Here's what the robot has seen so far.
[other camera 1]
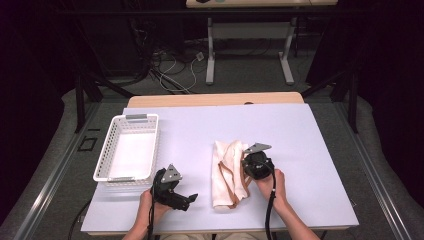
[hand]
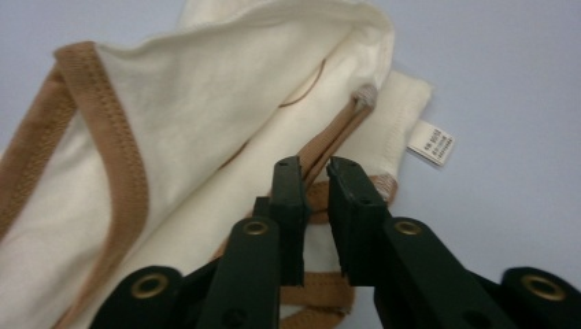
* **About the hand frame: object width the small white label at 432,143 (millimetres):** 19
